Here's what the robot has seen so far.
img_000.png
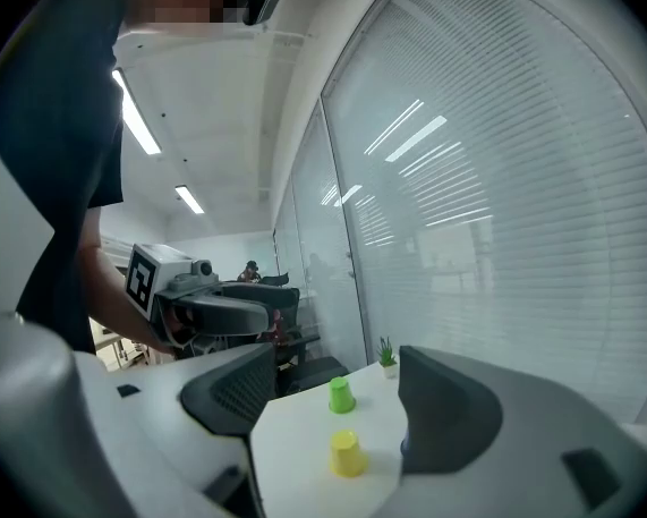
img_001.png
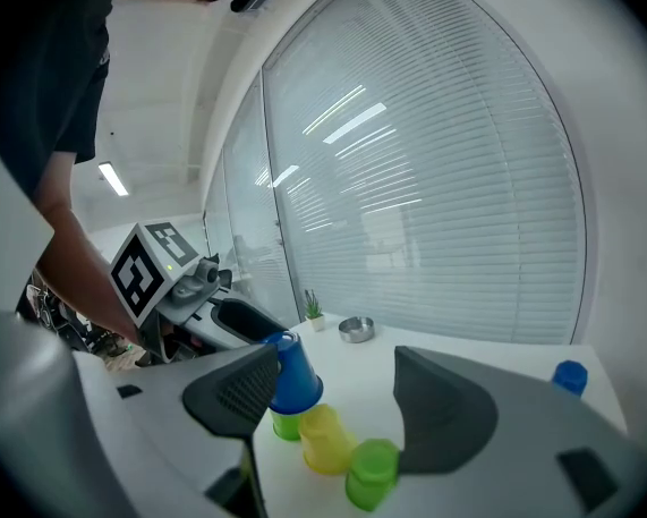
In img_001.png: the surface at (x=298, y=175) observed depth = 71 centimeters
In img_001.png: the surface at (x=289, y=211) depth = 81 centimeters
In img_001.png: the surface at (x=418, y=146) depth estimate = 36 centimeters
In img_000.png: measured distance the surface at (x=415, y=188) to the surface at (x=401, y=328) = 52 centimeters
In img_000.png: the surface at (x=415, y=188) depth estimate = 49 centimeters
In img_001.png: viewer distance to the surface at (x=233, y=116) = 122 centimeters
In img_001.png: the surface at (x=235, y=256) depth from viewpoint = 168 centimeters
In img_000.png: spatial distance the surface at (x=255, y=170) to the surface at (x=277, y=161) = 79 centimeters
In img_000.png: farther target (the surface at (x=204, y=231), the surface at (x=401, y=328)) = the surface at (x=204, y=231)
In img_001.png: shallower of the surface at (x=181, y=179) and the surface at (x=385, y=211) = the surface at (x=385, y=211)
